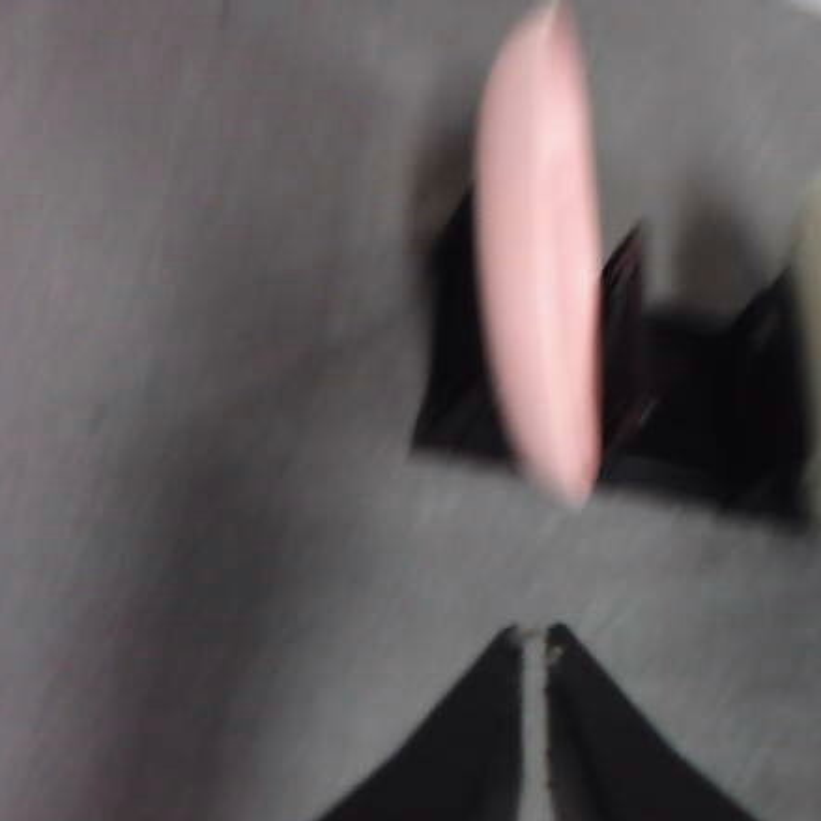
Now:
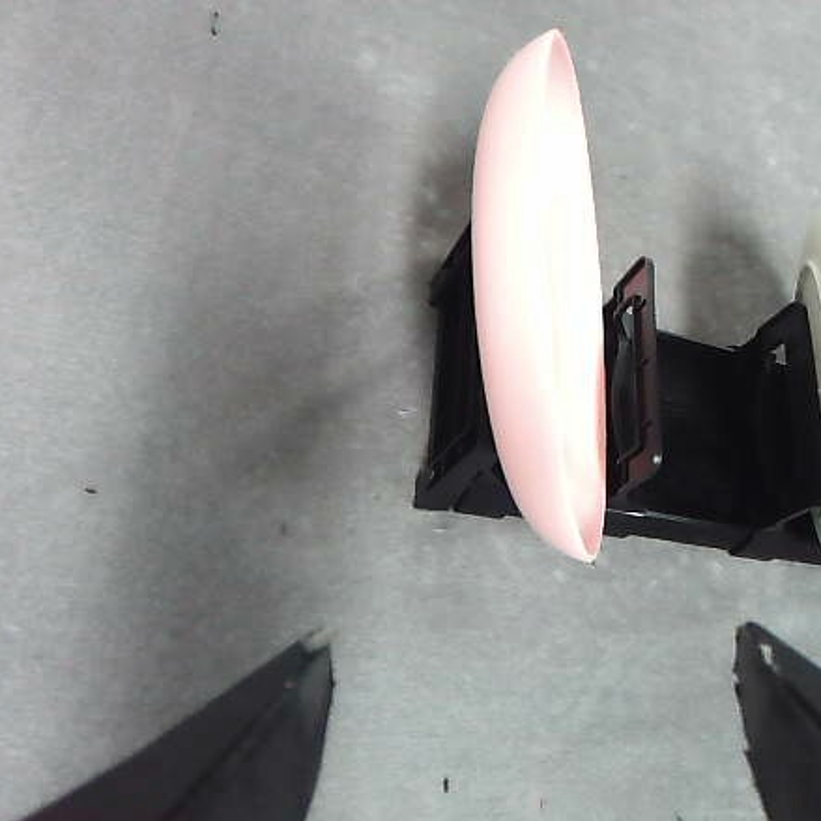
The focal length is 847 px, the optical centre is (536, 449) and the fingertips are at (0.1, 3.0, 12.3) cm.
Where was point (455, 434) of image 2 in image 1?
[454, 376]
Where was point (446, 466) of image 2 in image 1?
[445, 405]
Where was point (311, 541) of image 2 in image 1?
[311, 480]
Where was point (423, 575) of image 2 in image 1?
[420, 514]
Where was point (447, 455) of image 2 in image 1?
[447, 394]
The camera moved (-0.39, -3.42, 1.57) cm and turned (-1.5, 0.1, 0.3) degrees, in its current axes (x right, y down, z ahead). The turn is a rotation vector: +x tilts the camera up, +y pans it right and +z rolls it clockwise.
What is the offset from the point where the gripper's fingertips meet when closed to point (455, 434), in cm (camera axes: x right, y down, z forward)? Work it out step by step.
Same point in image 1: (454, 376)
Lens distortion: small
Without the rotation = (454, 376) rotated by (1.5, -0.1, -0.3) degrees = (452, 354)
Parallax in y = 354 − 434 = -80 px
Pixels from centre = 354 − 449 = -95 px
Depth = (focal length × move down − pixels from centre × move ahead) ÷ parallax = (847 × (-3.42) − (-95) × 1.57) ÷ (-80) = (-2896.74 − (-149.15)) ÷ (-80) = -2747.59 ÷ (-80) = 34.3 cm
Right of the camera = (x − centre x) × depth ÷ focal length = (455 − 536) × 34.3 ÷ 847 = -3.3 cm
Down from the camera = (y − centre y) × depth ÷ focal length = (434 − 449) × 34.3 ÷ 847 = -0.6 cm
Offset = (right, down, depth) − fingertips = (-3.3, -0.6, 34.3) − (0.1, 3.0, 12.3) = (-3.4, -3.6, 22.0) cm
Would closing now pinch that exact spot? no
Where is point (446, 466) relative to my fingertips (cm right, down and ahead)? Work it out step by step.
Same point in image 1: (445, 405)
Lens distortion: small
Without the rotation = (445, 405) rotated by (1.5, -0.1, -0.3) degrees = (443, 383)
Parallax in y = 383 − 466 = -83 px
Pixels from centre = 383 − 449 = -66 px
Depth = (focal length × move down − pixels from centre × move ahead) ÷ parallax = (847 × (-3.42) − (-66) × 1.57) ÷ (-83) = (-2896.74 − (-103.62)) ÷ (-83) = -2793.12 ÷ (-83) = 33.7 cm
Right of the camera = (x − centre x) × depth ÷ focal length = (446 − 536) × 33.7 ÷ 847 = -3.6 cm
Down from the camera = (y − centre y) × depth ÷ focal length = (466 − 449) × 33.7 ÷ 847 = 0.7 cm
Offset = (right, down, depth) − fingertips = (-3.6, 0.7, 33.7) − (0.1, 3.0, 12.3) = (-3.7, -2.3, 21.4) cm
Would closing now pinch that exact spot? no
